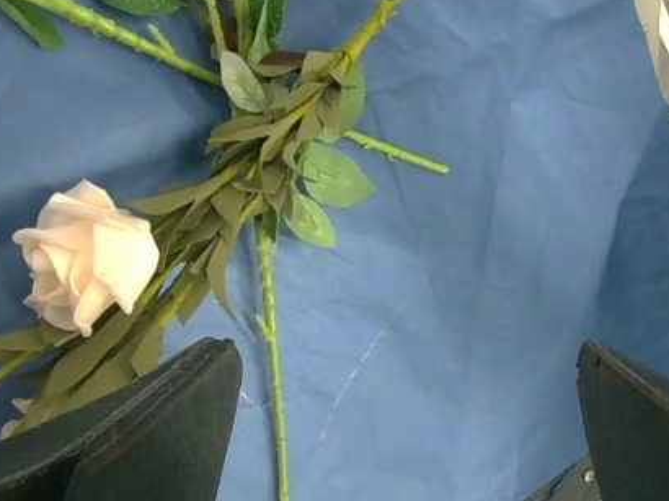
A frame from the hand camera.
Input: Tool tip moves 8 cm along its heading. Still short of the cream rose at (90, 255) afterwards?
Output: No
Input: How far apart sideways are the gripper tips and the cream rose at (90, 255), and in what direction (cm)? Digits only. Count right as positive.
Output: -9.8
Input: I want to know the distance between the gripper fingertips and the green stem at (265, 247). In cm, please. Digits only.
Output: 17.4
